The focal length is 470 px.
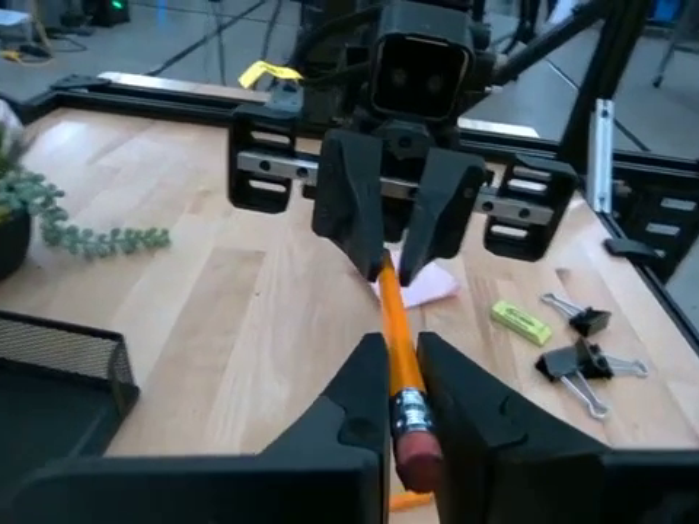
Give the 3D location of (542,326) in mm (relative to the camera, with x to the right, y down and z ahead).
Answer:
(157, 53, 382)

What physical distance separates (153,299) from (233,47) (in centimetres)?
393.1

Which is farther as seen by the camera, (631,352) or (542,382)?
(631,352)

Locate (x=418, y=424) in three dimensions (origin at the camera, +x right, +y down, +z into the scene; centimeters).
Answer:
(1.1, 2.7, 7.8)

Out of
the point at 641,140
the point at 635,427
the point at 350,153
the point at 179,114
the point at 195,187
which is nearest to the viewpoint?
the point at 350,153

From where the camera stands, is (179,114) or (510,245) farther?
(179,114)

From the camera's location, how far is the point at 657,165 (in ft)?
2.235

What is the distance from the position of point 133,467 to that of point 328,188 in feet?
0.690

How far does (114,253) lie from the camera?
1.333 feet

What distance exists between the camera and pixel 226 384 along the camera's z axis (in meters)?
0.309

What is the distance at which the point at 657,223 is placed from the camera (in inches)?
27.15

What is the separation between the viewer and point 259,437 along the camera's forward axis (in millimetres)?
281

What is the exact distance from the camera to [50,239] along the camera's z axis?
398 millimetres

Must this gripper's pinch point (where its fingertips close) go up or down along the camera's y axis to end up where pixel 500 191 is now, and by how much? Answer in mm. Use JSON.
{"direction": "up", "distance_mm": 58}

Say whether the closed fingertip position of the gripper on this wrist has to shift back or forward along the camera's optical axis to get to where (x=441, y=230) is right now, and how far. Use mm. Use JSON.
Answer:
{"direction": "forward", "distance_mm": 117}

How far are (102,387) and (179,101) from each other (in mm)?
507

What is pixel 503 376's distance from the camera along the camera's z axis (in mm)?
342

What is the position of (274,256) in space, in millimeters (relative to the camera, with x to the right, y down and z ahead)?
(-68, -5, 428)

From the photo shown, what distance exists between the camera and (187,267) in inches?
15.86

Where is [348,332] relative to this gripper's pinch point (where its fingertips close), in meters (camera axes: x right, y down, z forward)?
(-0.011, 0.034, 0.252)

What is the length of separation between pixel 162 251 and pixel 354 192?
0.876ft

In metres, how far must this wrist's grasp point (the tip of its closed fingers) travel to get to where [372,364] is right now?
0.023

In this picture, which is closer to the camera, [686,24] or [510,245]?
[510,245]

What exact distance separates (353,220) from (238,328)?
6.92 inches

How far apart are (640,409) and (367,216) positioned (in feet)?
0.875

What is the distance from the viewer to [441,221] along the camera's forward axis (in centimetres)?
22.2

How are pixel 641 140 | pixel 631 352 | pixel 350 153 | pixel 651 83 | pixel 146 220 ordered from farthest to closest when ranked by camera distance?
pixel 651 83 > pixel 641 140 > pixel 146 220 > pixel 631 352 > pixel 350 153
